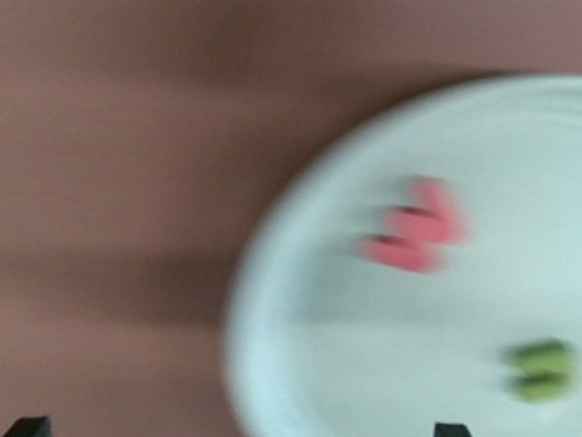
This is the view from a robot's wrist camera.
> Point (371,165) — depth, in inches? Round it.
9
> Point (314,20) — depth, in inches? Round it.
8
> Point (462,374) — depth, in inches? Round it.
10
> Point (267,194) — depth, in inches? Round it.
9
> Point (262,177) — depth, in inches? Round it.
9
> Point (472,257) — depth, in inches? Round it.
9
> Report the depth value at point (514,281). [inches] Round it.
10
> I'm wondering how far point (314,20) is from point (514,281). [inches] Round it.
5
